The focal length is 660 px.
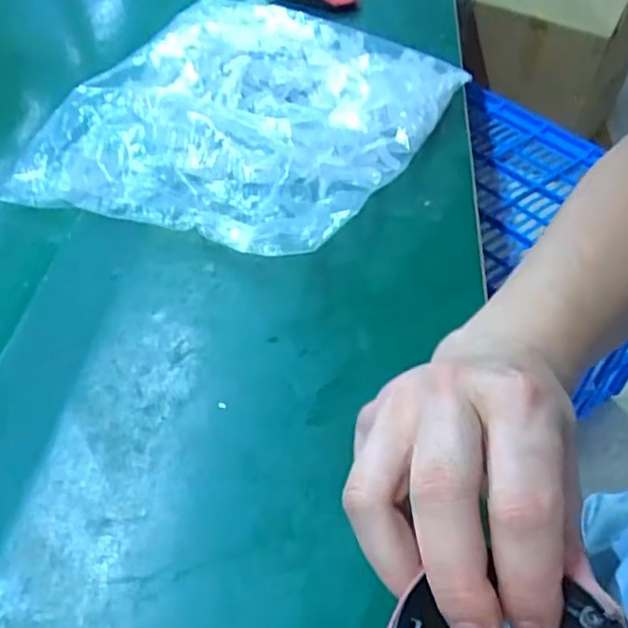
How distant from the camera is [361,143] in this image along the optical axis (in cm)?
54.7

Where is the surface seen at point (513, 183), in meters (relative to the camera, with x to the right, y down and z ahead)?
(0.309, -0.201, 1.027)

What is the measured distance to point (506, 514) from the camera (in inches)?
7.72

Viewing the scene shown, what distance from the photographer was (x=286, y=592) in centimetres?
30.5

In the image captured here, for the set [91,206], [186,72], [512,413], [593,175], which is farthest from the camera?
[186,72]

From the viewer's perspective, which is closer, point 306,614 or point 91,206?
point 306,614

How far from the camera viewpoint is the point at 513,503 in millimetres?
196

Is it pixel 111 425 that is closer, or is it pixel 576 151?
pixel 111 425

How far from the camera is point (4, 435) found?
35.9 centimetres

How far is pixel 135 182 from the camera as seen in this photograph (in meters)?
0.486

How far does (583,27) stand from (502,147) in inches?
22.50

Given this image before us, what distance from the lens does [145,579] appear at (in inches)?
12.05

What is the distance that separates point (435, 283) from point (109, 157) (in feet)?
0.849

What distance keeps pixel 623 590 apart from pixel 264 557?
0.689ft

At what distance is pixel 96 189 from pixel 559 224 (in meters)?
0.333

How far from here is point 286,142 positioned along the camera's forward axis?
1.749 ft

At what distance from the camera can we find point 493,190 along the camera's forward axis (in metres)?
1.015

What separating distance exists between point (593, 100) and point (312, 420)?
1.549 meters

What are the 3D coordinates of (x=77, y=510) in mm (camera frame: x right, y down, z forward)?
(-120, 100, 329)

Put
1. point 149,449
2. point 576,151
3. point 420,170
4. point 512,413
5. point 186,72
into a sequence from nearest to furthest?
point 512,413, point 149,449, point 420,170, point 186,72, point 576,151

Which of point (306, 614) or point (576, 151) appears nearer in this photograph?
point (306, 614)

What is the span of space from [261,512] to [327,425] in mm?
66

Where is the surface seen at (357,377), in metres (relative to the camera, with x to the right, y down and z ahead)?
(0.026, 0.038, 0.398)
